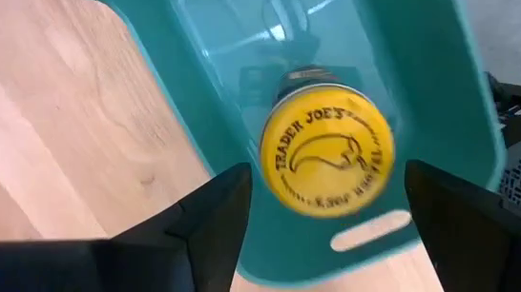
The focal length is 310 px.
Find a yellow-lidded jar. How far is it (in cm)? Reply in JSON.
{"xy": [326, 159], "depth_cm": 10.7}
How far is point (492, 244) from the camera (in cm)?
6.2
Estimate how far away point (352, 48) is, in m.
0.204
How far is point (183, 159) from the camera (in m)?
0.225
